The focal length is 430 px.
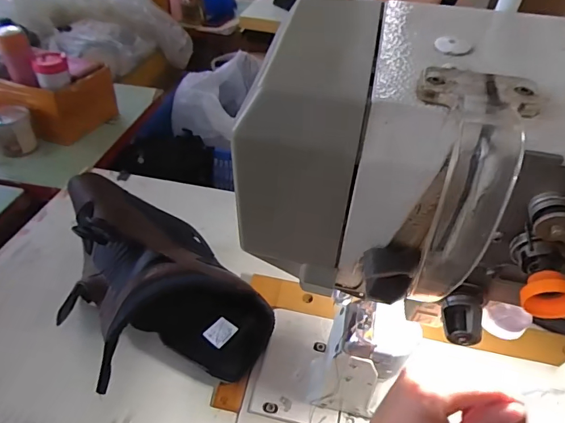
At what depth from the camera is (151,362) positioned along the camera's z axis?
538mm

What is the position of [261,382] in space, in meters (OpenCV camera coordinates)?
(-0.025, 0.204, 0.508)

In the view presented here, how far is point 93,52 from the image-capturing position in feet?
4.361

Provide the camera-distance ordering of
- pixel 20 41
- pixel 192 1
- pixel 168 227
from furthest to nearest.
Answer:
1. pixel 192 1
2. pixel 20 41
3. pixel 168 227

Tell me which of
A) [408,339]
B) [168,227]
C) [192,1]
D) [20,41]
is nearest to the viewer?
[408,339]

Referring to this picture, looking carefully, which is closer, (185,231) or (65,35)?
(185,231)

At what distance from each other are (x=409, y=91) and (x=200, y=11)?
1.772 m

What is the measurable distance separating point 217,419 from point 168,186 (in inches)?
21.74

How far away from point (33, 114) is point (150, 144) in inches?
12.96

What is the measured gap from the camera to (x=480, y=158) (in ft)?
0.601

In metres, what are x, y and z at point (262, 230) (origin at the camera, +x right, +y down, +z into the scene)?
(-0.012, 0.012, 0.265)

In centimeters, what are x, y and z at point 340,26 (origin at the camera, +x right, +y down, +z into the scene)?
(3.2, -10.2, 23.5)

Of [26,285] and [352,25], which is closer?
[352,25]

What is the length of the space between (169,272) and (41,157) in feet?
2.218

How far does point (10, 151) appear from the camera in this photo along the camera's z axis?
37.03 inches

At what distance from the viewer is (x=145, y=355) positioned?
21.35 inches

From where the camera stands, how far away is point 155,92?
4.008ft

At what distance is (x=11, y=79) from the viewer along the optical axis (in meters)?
0.926

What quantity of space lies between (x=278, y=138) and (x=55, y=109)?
2.863ft

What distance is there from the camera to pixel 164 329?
0.527 meters

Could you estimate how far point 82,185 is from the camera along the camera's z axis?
22.01 inches

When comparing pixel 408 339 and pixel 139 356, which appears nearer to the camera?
pixel 408 339

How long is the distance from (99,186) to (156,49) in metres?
1.220
